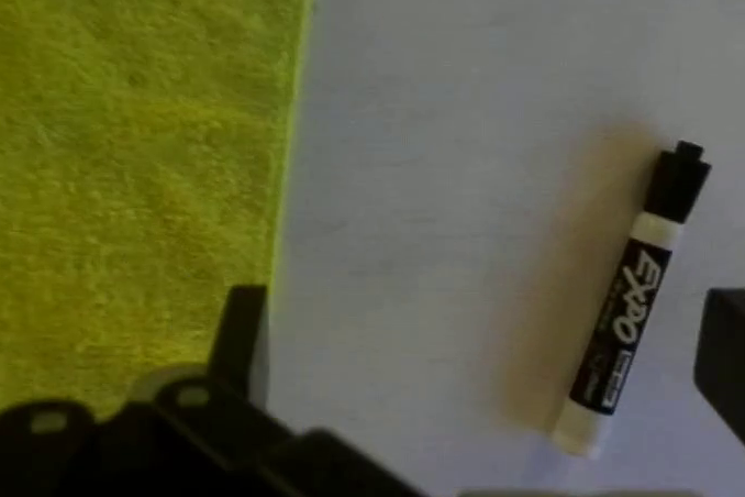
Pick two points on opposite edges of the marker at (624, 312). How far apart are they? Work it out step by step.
Actual span ≈ 12.4 cm
Endpoints: (569, 452), (691, 144)
Apparent span = sqrt((691 - 569)^2 + (452 - 144)^2) = 331 px
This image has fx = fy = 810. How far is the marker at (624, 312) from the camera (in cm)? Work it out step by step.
Distance from the camera = focal length * actual span / apparent span = 810 * 12.4 / 331 = 30.3 cm
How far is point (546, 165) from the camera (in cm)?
29.0
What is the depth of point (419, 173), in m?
0.278
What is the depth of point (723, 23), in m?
0.297
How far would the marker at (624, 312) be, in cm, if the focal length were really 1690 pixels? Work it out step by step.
Distance from the camera = focal length * actual span / apparent span = 1690 * 12.4 / 331 = 63.3 cm
